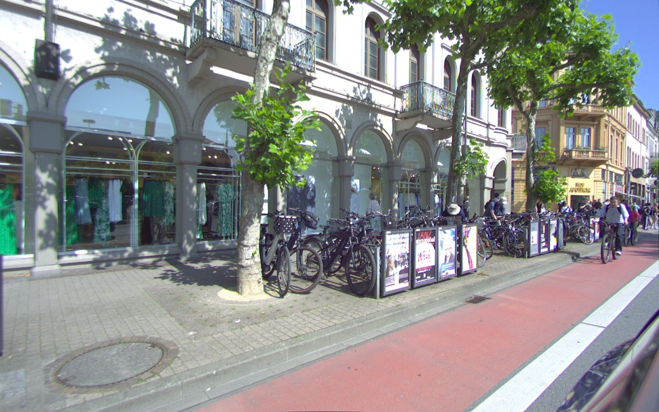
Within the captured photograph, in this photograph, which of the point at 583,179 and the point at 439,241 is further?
the point at 583,179

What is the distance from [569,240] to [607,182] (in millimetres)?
29711

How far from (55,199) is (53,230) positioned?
1.62 meters

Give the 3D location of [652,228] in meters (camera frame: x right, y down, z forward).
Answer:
(20.75, 1.59, 21.60)

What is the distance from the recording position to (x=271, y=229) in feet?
31.1

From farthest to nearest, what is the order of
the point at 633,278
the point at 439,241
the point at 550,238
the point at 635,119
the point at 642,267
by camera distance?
the point at 635,119 > the point at 550,238 > the point at 642,267 > the point at 633,278 > the point at 439,241

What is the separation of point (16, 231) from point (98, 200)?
1.45m

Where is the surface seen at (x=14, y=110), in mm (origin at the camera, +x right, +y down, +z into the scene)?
(-6206, -1765, 6805)

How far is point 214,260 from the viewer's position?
7.64 meters

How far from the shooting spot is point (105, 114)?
23.2 feet

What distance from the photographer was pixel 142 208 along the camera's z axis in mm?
8132

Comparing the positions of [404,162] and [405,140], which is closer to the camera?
[405,140]

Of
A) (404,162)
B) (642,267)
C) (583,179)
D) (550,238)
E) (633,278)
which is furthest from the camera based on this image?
(583,179)

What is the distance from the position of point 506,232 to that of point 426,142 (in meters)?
5.61

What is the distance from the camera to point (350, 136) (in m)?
10.9

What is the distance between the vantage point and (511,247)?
10145 mm

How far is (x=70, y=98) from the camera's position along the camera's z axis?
6.47 m

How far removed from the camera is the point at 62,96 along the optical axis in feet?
20.3

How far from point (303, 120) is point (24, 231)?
599 cm

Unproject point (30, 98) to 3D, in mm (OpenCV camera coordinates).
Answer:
(-5087, -1725, 5888)

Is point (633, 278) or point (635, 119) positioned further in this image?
point (635, 119)

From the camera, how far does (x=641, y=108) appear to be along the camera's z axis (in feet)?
157

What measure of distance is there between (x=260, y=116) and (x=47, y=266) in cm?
478
